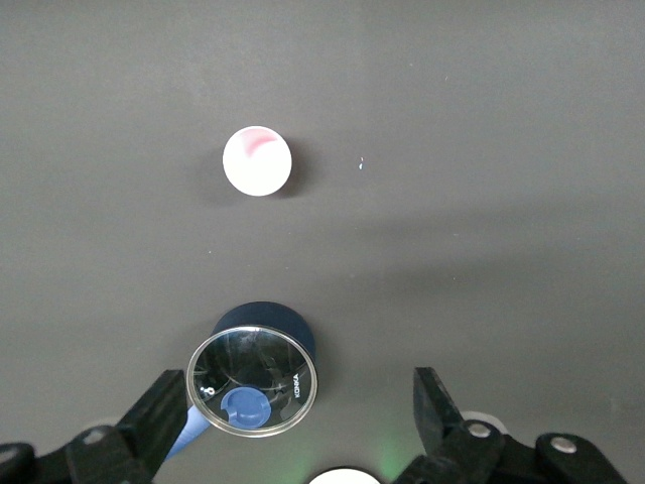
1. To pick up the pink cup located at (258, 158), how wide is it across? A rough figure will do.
~8 cm
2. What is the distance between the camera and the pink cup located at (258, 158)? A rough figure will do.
~46 cm
